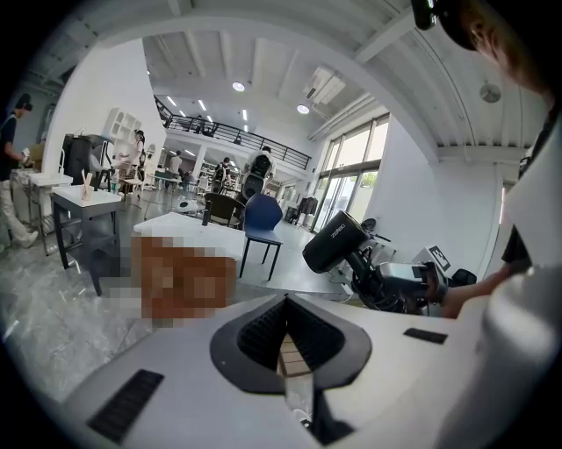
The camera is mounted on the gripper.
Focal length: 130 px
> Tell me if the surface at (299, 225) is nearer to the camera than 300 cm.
No.
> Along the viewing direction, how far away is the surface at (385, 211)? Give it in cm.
212.9 cm.
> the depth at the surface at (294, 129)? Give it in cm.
551.1 cm.
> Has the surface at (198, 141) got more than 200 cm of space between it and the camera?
Yes.
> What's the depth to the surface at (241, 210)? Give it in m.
1.484 m.
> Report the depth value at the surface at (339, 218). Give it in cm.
20.9 cm.
